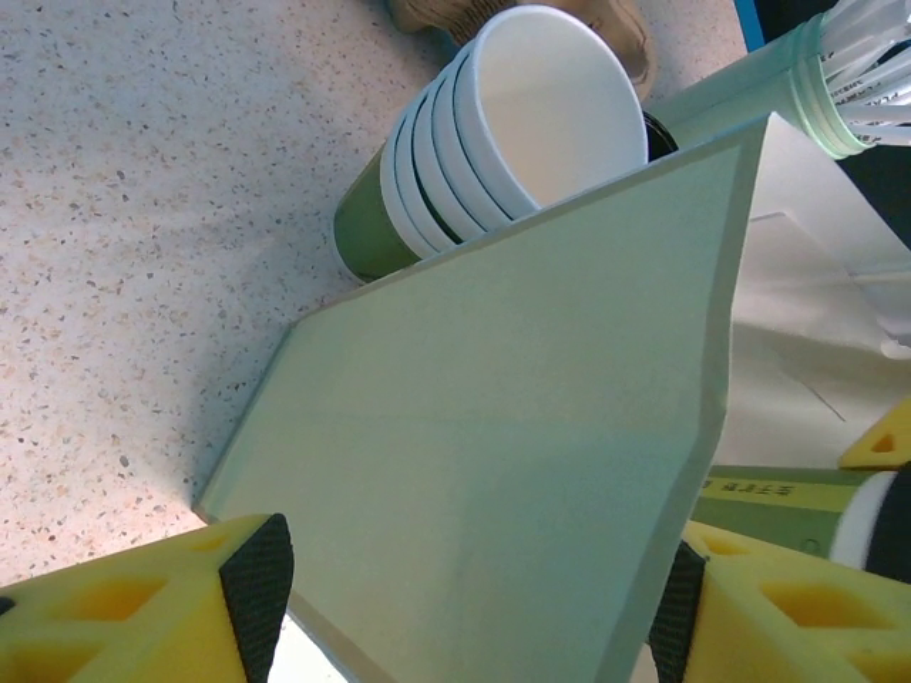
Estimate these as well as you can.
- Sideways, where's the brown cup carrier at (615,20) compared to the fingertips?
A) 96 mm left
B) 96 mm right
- B
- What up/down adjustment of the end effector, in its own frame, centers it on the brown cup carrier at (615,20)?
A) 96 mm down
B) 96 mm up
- B
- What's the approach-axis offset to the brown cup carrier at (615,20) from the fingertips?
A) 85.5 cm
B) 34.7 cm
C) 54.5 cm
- B
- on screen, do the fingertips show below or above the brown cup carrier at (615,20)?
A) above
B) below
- B
